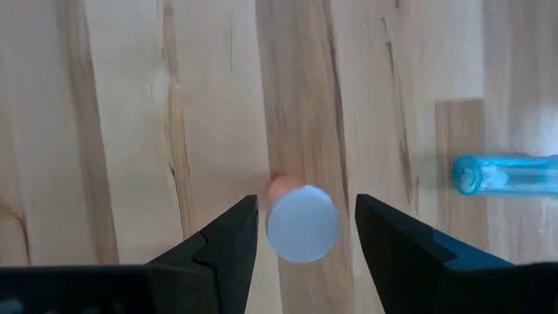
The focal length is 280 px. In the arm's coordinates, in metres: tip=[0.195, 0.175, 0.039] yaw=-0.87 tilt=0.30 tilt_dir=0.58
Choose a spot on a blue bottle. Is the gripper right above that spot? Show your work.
Blue bottle: pixel (506, 174)
Where the gripper would land: (311, 205)
Error right in the image ≈ 0.119 m
Error up in the image ≈ 0.006 m
Image right, in the arm's axes = (cos(yaw), sin(yaw)) = (cos(-0.87), sin(-0.87)) = (0.645, -0.764)
Image up, in the arm's axes = (-sin(yaw), cos(yaw)) = (0.764, 0.645)
Move = error right × image right + error up × image up = 0.119 × (0.645, -0.764) + 0.006 × (0.764, 0.645) = (0.081, -0.087) m
New position = tip + move = (0.195, 0.175) + (0.081, -0.087) = (0.276, 0.088) m
Distance to move = √(0.081² + (-0.087)²) = 0.119 m
Lined up (within 0.02 m)? 0.119 ≥ 0.02, so no
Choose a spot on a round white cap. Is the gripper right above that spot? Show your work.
Round white cap: pixel (302, 223)
Where the gripper would land: (311, 205)
Error right in the image ≈ -0.004 m
Error up in the image ≈ -0.005 m
Image right, in the arm's axes = (cos(yaw), sin(yaw)) = (cos(-0.87), sin(-0.87)) = (0.645, -0.764)
Image up, in the arm's axes = (-sin(yaw), cos(yaw)) = (0.764, 0.645)
Move = error right × image right + error up × image up = -0.004 × (0.645, -0.764) + (-0.005) × (0.764, 0.645) = (-0.006, 0.000) m
New position = tip + move = (0.195, 0.175) + (-0.006, 0.000) = (0.189, 0.175) m
Distance to move = √((-0.006)² + 0.000²) = 0.006 m
Lined up (within 0.02 m)? 0.006 < 0.02, so yes
